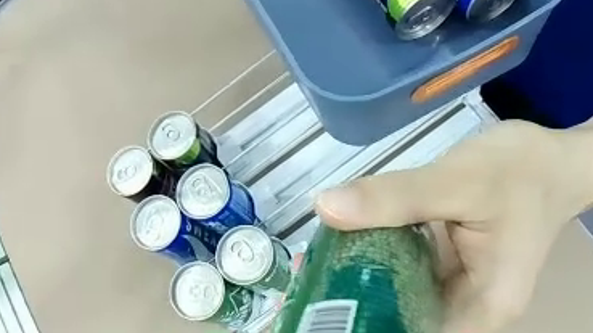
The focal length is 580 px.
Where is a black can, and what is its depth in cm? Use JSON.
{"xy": [417, 2], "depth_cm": 38.5}
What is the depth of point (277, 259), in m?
0.518
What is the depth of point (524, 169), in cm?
25.3
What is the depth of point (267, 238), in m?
0.498
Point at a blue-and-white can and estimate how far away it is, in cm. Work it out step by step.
Location: (212, 200)
Edge pixels: (206, 226), (229, 179)
Span in the image = sqrt((229 - 206)^2 + (226 - 179)^2) = 52 px
True span ≈ 4.8 cm
Distance = focal length * true span / span in the image = 580 * 4.8 / 52 = 53.5 cm
